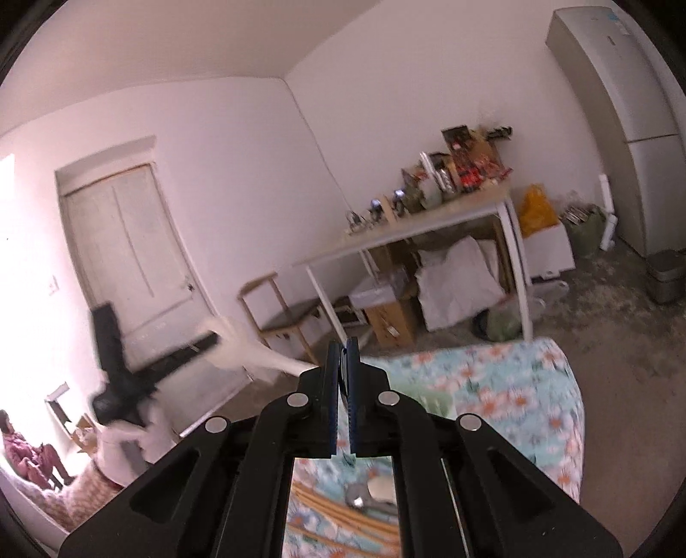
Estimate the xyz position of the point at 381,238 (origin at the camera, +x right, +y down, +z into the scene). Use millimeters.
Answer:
(187, -204, 1161)

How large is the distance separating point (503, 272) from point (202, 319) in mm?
2115

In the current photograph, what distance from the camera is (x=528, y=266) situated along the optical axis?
139.0cm

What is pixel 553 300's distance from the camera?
39.28 inches

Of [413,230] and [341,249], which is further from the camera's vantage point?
[341,249]

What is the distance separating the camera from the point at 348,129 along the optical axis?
231.5 centimetres

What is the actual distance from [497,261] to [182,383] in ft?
7.47

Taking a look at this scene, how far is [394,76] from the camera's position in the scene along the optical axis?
1.78m

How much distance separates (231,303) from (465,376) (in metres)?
1.74

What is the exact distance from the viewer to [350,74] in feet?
6.54

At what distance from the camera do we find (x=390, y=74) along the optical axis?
178.9cm

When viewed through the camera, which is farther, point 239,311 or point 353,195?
point 353,195

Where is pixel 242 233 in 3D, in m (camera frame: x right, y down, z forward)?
(-0.768, -0.395, 1.948)

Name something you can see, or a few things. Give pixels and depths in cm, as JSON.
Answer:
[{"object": "table", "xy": [515, 386], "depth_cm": 33.4}, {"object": "spatula", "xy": [257, 354], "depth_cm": 30.1}, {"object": "door", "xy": [129, 249], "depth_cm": 143.4}]

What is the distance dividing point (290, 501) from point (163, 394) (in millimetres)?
1695

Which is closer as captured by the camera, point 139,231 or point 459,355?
point 459,355

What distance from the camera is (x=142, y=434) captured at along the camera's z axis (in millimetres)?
177

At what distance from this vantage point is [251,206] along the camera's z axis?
2.03 metres
